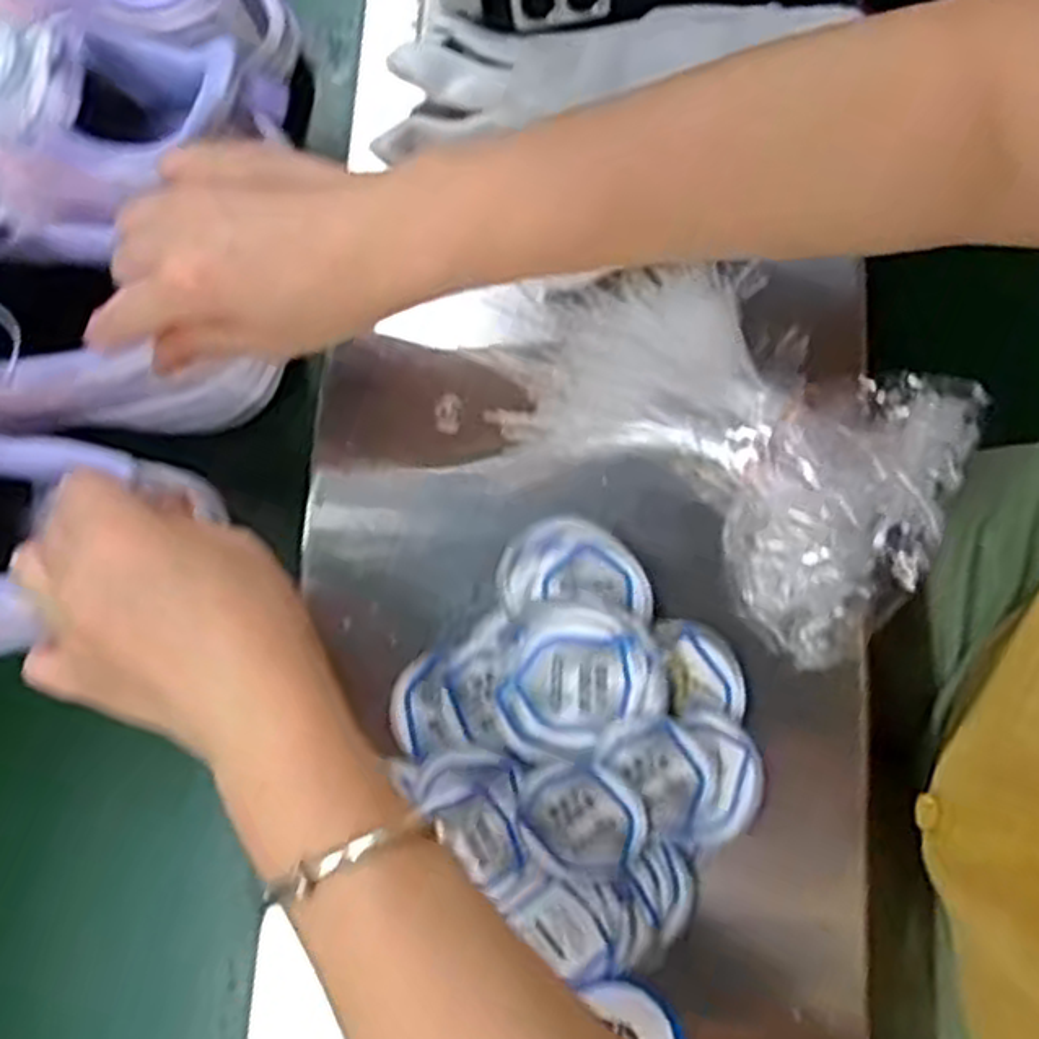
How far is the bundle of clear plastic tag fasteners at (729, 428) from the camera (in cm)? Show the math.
Endpoints: (516, 358), (929, 568)
True size ≈ 19.5 cm
Apparent size = √((929 - 516)² + (568 - 358)²) = 463 px
Focal length ≈ 1070 px
Depth = focal length · true size / apparent size = 1070 · 19.5 / 463 = 45.1 cm
